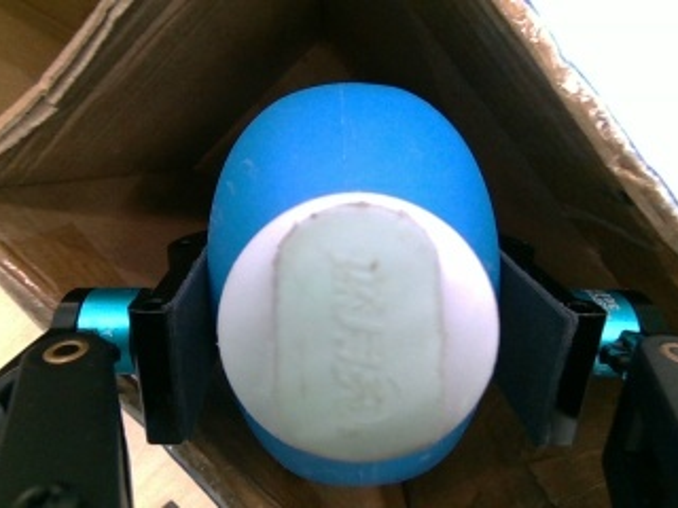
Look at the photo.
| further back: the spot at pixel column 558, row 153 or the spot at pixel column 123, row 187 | spot at pixel column 123, row 187 |
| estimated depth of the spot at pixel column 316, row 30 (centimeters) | 20.0 |
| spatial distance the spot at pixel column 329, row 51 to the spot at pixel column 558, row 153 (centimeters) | 15.2 |
